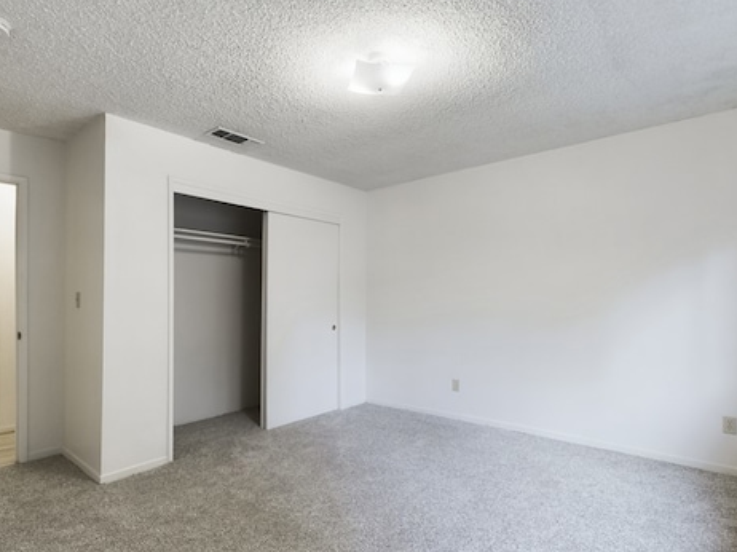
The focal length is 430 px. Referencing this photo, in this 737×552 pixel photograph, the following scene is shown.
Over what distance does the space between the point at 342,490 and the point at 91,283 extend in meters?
2.15

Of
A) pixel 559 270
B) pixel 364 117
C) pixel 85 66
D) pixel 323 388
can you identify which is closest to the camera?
pixel 85 66

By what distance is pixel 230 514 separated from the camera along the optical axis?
225cm

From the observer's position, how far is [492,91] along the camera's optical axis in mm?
2580

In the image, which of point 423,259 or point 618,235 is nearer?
point 618,235

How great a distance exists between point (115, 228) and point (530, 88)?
2.71m

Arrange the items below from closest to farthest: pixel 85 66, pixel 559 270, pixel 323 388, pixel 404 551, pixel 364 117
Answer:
pixel 404 551 < pixel 85 66 < pixel 364 117 < pixel 559 270 < pixel 323 388

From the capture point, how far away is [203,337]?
4.26 meters

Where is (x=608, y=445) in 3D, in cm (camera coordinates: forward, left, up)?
(318, -181, -129)

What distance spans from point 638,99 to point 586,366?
1.89m

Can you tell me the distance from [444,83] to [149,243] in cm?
218

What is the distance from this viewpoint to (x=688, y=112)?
2.88 m

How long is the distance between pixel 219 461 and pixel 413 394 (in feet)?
6.61

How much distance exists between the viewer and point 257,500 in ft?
7.93

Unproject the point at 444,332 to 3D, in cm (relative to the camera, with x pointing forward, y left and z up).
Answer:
(417, -74, -56)

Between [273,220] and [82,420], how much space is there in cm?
210

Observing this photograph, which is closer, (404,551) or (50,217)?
(404,551)

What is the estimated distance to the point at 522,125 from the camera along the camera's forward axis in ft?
10.1

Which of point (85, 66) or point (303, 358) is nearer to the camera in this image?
point (85, 66)

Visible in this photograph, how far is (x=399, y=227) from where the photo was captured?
15.1 feet

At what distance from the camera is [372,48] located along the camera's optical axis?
7.00 ft

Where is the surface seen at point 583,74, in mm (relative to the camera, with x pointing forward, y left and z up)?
(2378, -1150, 1069)

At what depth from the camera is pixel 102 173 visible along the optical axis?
2884 mm
